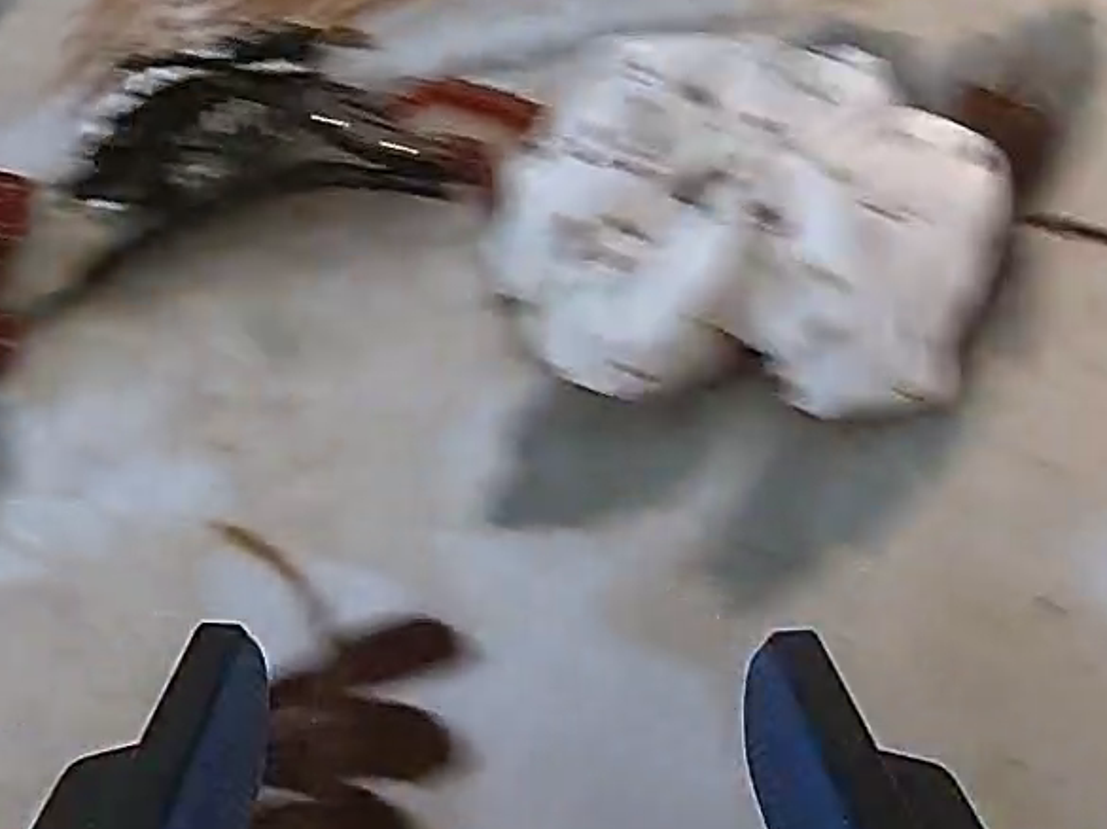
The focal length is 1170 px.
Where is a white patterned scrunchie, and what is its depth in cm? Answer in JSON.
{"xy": [752, 220], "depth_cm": 19.2}
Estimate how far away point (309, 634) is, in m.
0.199
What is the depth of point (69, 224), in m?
0.307
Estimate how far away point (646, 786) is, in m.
0.162
